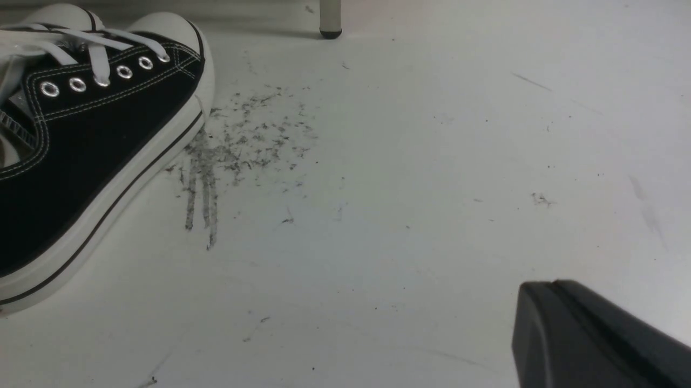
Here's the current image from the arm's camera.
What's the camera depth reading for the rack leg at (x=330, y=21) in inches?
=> Roughly 19.0 inches from the viewpoint.
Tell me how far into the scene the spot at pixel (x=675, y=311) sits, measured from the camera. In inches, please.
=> Estimated at 10.3 inches.
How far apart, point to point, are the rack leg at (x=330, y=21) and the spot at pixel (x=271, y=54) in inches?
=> Roughly 2.7 inches.
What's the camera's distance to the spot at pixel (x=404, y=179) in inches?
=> It's about 13.3 inches away.
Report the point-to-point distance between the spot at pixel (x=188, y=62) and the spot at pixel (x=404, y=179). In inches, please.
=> The distance is about 7.3 inches.
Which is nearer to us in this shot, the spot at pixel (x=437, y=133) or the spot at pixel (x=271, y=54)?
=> The nearer one is the spot at pixel (x=437, y=133).
